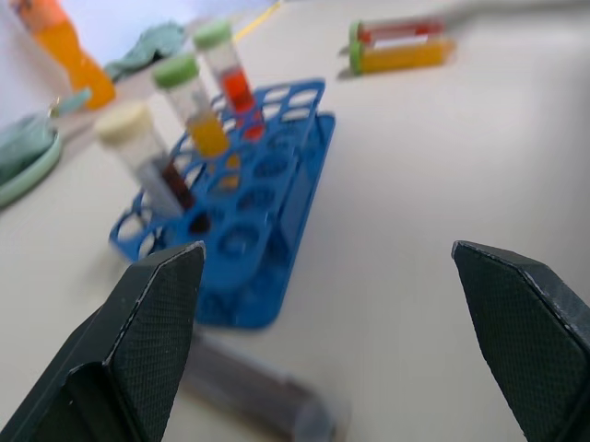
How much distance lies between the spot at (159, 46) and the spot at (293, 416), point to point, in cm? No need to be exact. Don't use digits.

seventy-six centimetres

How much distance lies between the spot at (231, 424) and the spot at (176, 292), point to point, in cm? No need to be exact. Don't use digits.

thirteen centimetres

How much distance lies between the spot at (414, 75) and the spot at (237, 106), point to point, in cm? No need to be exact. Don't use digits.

nineteen centimetres

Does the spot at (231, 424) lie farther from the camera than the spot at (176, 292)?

yes

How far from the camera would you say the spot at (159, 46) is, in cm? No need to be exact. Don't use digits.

seventy-two centimetres

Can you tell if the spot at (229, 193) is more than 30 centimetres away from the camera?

no

